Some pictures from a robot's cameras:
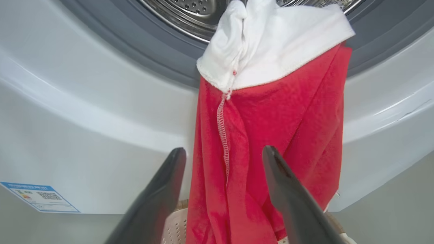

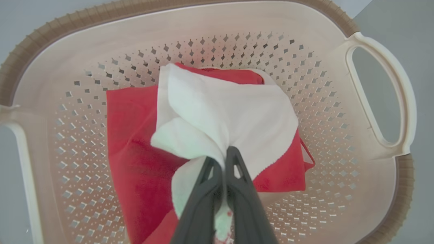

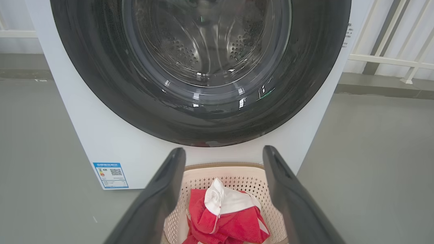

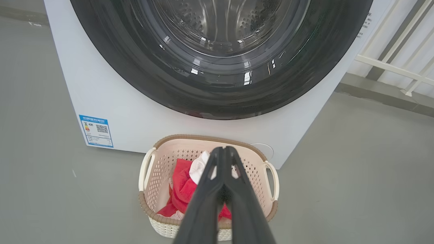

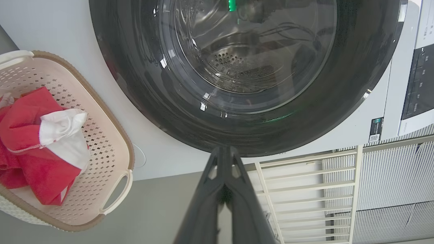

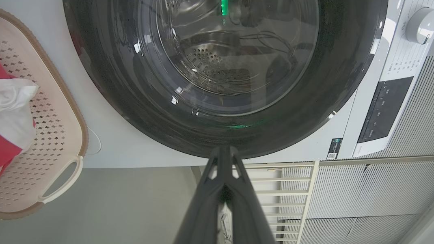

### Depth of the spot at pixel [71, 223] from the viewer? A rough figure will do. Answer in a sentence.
I'd say 55 centimetres.

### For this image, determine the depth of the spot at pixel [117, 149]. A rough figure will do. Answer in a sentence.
I'd estimate 47 centimetres.

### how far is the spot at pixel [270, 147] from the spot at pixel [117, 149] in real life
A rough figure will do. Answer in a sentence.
My estimate is 35 centimetres.

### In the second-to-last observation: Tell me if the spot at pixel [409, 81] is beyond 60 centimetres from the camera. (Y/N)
N.

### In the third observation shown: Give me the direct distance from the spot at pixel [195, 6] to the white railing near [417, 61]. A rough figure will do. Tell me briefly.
Just about 167 centimetres.

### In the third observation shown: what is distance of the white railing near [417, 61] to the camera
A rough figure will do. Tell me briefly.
Maybe 121 centimetres.

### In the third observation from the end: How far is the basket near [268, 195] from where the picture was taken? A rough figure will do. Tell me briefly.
51 centimetres or so.

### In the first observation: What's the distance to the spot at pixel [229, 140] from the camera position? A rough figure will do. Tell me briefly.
Around 19 centimetres.

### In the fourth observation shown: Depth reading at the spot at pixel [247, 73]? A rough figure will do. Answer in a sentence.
The spot at pixel [247, 73] sits about 43 centimetres away.

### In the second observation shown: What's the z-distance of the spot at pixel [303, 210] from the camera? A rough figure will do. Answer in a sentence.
It's roughly 22 centimetres from the lens.

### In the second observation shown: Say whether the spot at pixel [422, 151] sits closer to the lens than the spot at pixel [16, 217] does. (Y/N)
N.

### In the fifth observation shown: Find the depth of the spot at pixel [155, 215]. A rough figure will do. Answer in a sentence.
The depth is 74 centimetres.

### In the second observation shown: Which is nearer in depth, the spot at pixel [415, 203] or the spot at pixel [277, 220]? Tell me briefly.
Should be the spot at pixel [277, 220].

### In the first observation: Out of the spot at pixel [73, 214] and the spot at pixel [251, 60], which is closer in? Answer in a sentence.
The spot at pixel [251, 60] is closest.

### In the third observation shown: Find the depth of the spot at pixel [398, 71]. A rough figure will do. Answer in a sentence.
It's about 132 centimetres away.

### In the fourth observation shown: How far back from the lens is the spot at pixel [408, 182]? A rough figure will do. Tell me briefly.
Close to 83 centimetres.

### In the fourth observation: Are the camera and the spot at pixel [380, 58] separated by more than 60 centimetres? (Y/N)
Y.

